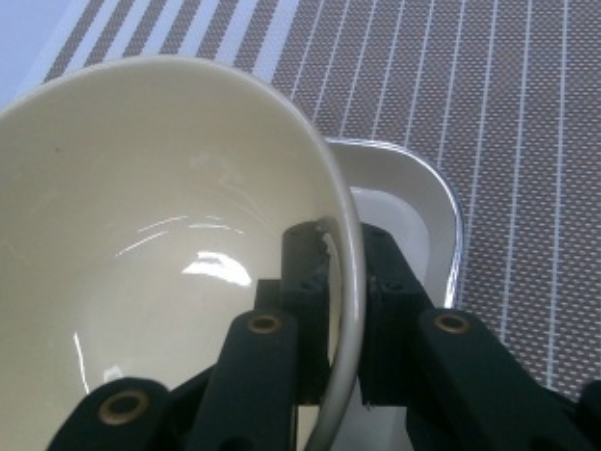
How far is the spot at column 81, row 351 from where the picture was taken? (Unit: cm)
12.5cm.
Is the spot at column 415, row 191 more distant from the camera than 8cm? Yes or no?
Yes.
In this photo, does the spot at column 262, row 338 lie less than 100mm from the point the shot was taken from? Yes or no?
Yes.
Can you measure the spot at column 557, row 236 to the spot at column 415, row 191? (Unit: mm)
46mm.
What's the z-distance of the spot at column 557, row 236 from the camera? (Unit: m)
0.134m.
